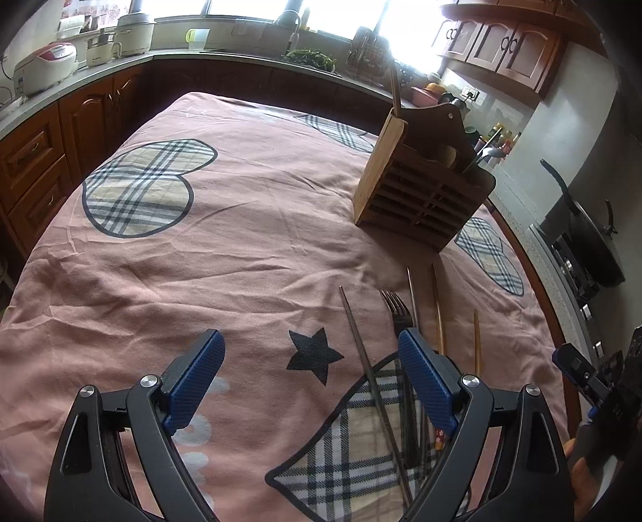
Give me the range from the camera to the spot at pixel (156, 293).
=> 16.6 cm.
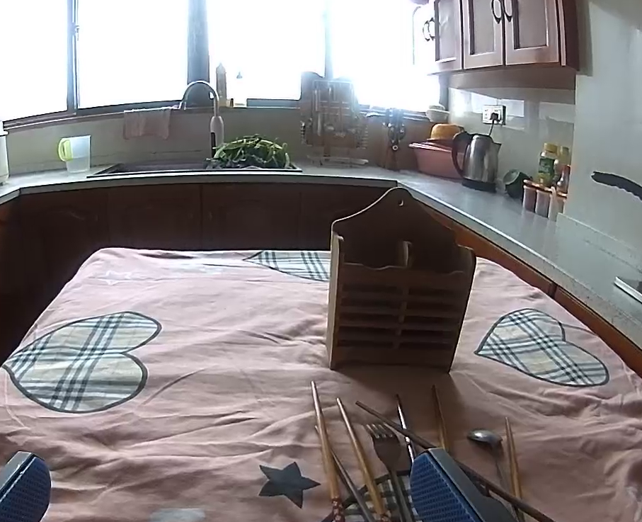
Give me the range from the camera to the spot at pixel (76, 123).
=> 183.8 cm.
